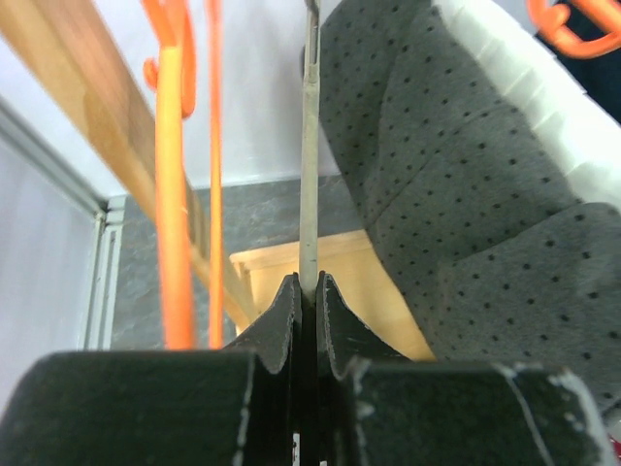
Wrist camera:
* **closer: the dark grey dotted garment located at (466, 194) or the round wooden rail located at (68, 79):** The round wooden rail.
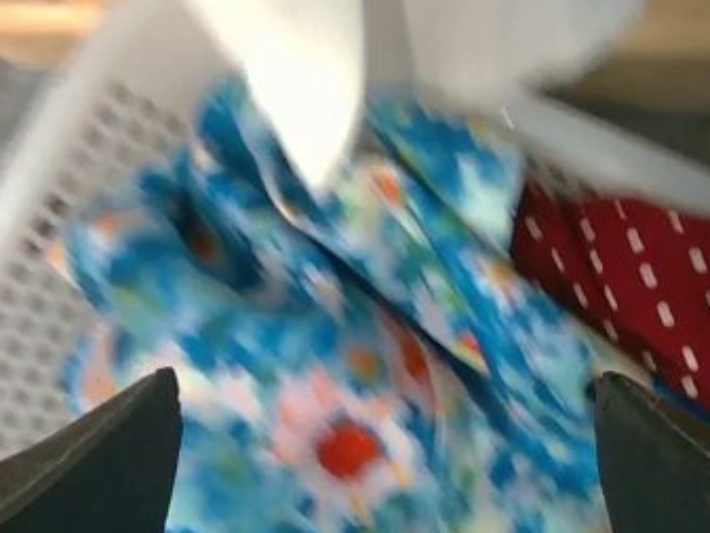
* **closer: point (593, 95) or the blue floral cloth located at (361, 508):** The blue floral cloth located at (361, 508).
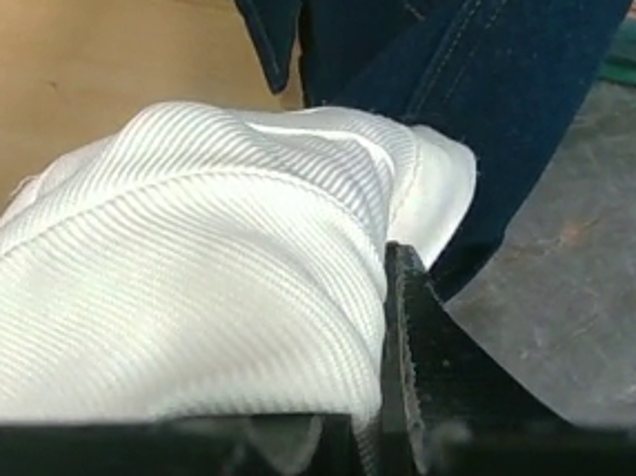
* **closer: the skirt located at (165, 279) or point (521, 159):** The skirt located at (165, 279).
